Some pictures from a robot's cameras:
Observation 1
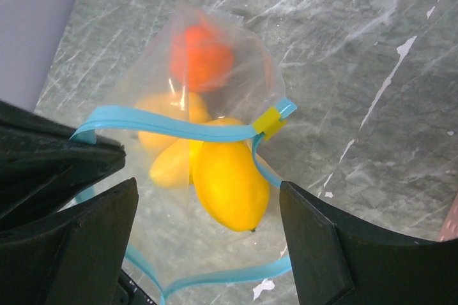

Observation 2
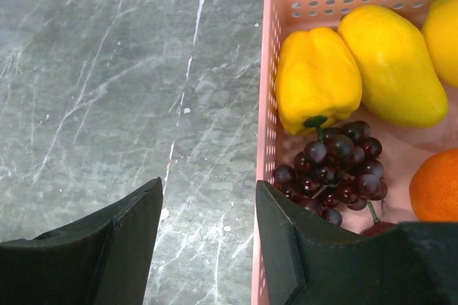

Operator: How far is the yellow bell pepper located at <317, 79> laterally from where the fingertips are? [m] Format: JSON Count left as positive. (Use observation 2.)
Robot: {"left_m": -0.083}
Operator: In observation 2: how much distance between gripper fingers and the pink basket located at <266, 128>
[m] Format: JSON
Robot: {"result_m": 0.090}
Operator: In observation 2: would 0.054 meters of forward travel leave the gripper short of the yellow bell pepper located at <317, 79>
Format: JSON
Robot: {"result": true}
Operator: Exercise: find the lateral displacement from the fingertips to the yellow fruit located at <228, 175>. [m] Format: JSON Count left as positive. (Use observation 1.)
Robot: {"left_m": -0.013}
